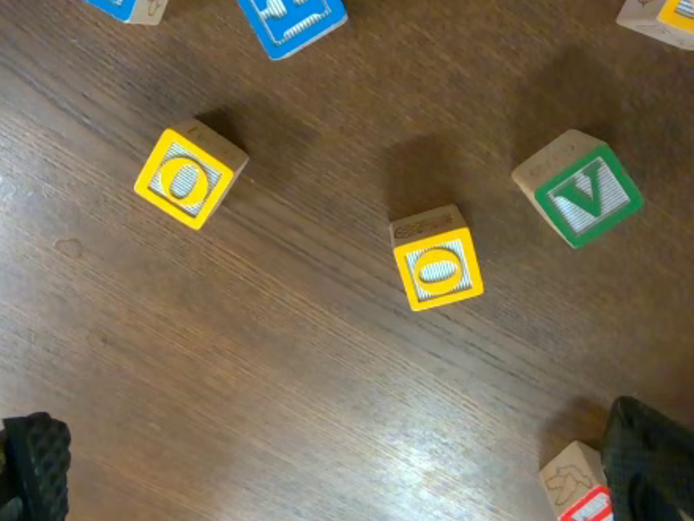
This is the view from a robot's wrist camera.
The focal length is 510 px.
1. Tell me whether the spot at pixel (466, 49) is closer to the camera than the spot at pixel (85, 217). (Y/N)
Y.
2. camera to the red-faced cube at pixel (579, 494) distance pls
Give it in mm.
About 255 mm.
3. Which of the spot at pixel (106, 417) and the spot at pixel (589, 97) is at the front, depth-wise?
The spot at pixel (589, 97).
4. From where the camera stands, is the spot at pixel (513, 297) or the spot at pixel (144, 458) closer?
The spot at pixel (513, 297).
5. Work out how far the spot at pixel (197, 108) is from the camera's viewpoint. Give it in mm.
About 212 mm.
